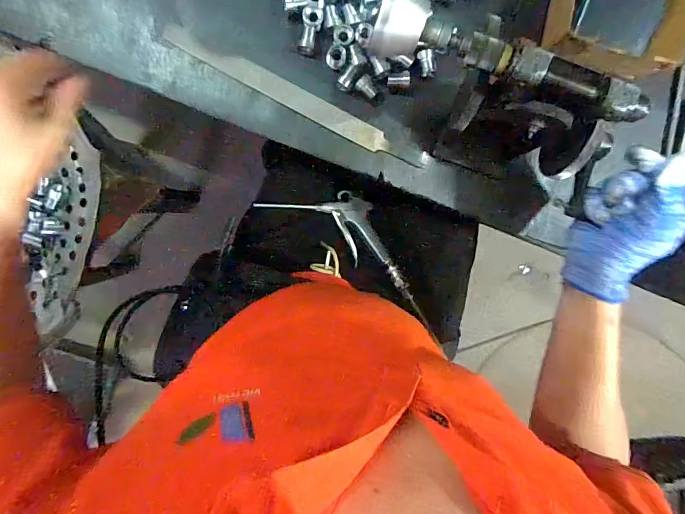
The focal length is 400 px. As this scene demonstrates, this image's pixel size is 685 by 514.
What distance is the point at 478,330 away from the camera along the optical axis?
1329 millimetres

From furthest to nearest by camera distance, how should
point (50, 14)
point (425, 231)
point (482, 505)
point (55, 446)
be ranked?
point (425, 231) > point (50, 14) > point (55, 446) > point (482, 505)

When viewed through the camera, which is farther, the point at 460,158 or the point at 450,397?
the point at 460,158

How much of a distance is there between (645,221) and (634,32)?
22.2 centimetres

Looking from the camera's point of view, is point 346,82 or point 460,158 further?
point 460,158

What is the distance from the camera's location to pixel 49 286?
46.0cm

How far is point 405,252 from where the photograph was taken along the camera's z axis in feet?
1.878

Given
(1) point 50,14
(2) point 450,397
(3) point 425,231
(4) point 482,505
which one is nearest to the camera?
(4) point 482,505

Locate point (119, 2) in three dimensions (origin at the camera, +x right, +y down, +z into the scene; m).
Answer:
(-0.233, -0.267, 0.403)

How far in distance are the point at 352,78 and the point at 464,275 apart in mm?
324

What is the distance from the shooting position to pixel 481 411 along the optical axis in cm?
26.1

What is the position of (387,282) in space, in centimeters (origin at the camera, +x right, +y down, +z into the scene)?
(6.4, 3.3, 56.8)

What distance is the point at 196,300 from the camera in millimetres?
501

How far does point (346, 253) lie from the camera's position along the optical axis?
566 millimetres

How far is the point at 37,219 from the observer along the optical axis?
440mm

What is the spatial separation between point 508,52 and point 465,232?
327 millimetres

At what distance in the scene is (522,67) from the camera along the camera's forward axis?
10.43 inches

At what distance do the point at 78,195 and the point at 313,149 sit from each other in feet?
0.881

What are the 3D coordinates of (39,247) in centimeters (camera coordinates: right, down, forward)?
(-33.9, -1.2, 45.1)

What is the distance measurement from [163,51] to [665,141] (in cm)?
56.6

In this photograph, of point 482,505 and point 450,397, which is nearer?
point 482,505

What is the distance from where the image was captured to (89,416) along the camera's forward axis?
0.381 metres

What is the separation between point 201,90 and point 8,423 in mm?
343
